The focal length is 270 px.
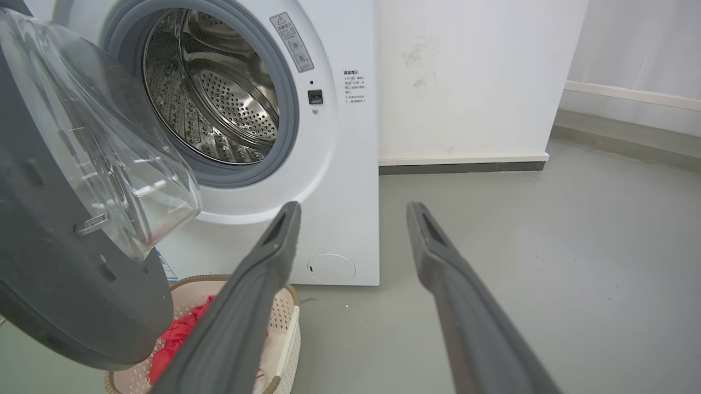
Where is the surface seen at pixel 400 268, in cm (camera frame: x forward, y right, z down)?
(73.9, 14.6, 20.3)

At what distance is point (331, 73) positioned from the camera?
15.89 inches

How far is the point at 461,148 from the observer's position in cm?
105.0

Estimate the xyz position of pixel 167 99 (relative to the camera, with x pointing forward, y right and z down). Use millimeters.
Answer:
(696, -466, -249)

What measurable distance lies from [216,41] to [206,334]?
34.54 inches

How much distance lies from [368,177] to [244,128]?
0.557 metres

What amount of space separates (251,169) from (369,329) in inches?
16.95

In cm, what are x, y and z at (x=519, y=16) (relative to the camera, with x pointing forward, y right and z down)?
(81.6, 54.0, -55.8)

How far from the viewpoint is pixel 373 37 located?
361 mm

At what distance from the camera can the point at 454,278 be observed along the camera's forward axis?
3.04 inches

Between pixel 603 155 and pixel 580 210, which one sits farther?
pixel 603 155

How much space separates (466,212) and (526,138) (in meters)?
0.402

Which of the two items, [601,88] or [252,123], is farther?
[601,88]

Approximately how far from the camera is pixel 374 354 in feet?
1.824

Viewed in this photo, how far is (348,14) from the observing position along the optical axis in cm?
35.0

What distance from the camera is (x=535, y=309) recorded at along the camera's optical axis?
0.604 m

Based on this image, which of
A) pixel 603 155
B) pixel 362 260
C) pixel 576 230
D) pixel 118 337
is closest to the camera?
pixel 118 337

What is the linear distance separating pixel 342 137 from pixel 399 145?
0.664 meters

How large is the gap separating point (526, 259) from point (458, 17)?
29.52 inches

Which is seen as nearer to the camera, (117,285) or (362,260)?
(117,285)

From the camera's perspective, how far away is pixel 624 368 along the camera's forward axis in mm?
482

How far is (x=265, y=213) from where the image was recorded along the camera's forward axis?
56.7cm

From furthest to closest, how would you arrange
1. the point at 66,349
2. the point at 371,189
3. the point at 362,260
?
the point at 362,260 > the point at 371,189 > the point at 66,349
